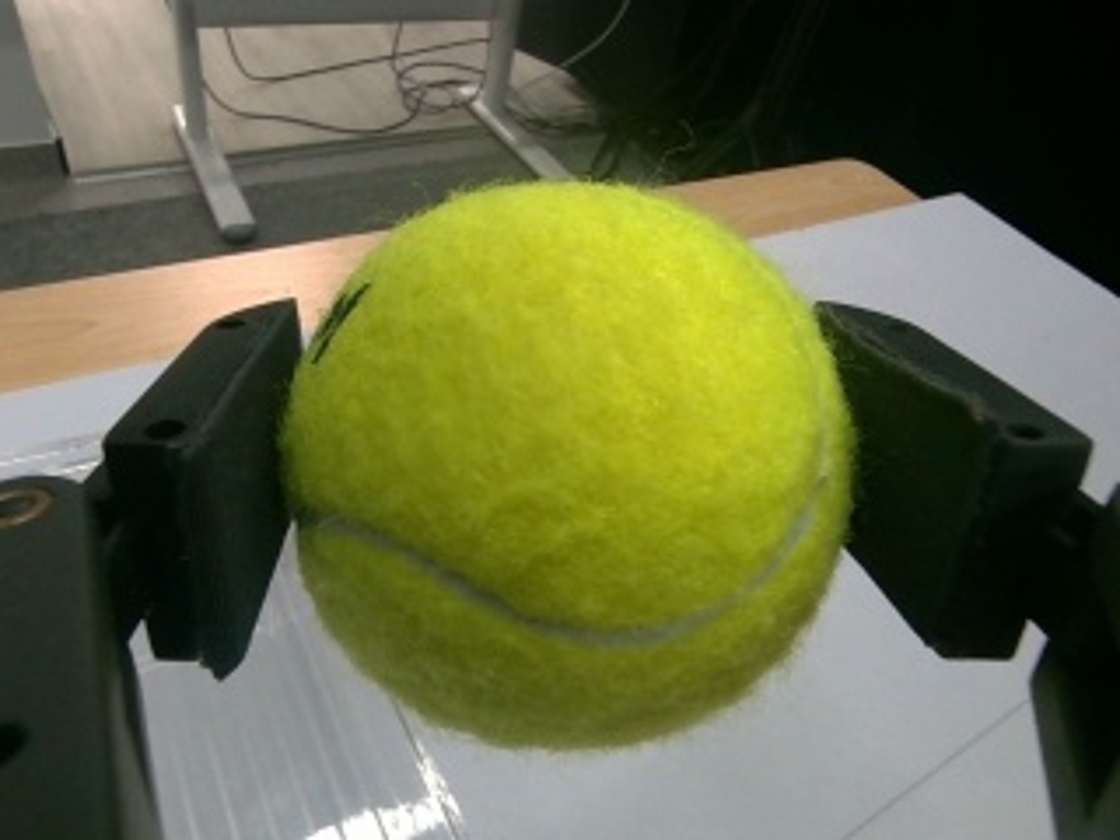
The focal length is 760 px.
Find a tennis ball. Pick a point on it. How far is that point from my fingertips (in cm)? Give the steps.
Where the fingertips would meet: pixel (537, 387), depth ≈ 10.8 cm
Tennis ball: pixel (568, 435), depth ≈ 7.4 cm
Ahead = object depth - fingertip depth = 7.4 - 10.8 = -3.4 cm
Right of the fingertips ≈ 0.2 cm
Down from the fingertips ≈ 0.6 cm
Distance = √(ahead² + right² + down²) = √((-3.4)² + 0.2² + 0.6²) = 3.5 cm
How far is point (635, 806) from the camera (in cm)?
24.9
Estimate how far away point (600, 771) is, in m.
0.25
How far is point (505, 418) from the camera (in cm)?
7.5
